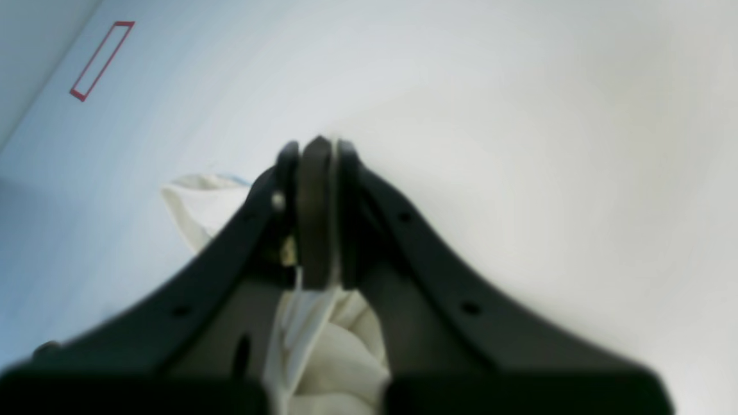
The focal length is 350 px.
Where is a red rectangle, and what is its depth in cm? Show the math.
Pixel: (120, 29)
Endpoints: (76, 97), (126, 21)
Span in pixels = √((126 - 76)² + (97 - 21)²) = 91 px
Real span ≈ 16.6 cm
Depth = focal length · real span / span in pixels = 350 · 16.6 / 91 = 63.8 cm
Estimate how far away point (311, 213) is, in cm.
9.4
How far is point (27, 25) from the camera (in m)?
0.70
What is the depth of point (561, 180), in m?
0.20
